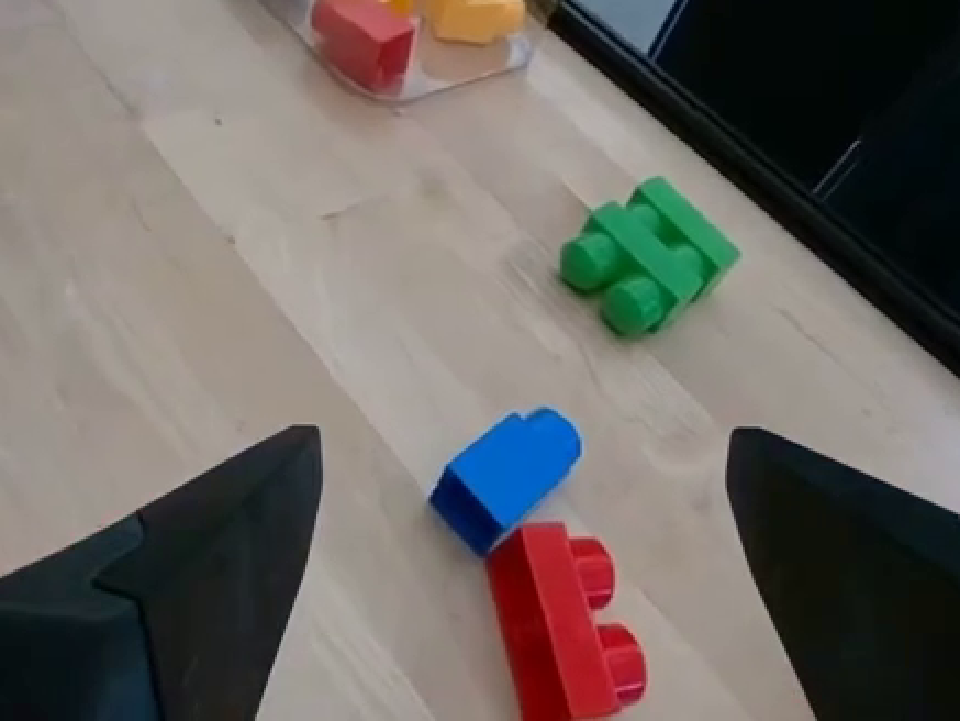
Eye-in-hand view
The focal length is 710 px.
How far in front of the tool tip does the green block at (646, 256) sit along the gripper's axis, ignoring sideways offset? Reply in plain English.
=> 24.8 centimetres.
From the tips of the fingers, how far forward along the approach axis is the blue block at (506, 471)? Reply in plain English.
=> 13.1 centimetres in the pointing direction.
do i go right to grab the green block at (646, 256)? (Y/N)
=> Y
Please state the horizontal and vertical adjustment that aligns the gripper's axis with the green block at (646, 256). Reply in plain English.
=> Go 8.2 centimetres to the right and 3.5 centimetres down.
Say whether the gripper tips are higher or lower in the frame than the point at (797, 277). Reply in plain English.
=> The gripper tips are lower in the frame.
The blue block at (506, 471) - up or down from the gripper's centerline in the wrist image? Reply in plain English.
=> Nudge it down.
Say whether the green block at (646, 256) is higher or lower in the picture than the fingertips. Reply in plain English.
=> The green block at (646, 256) is higher in the picture.
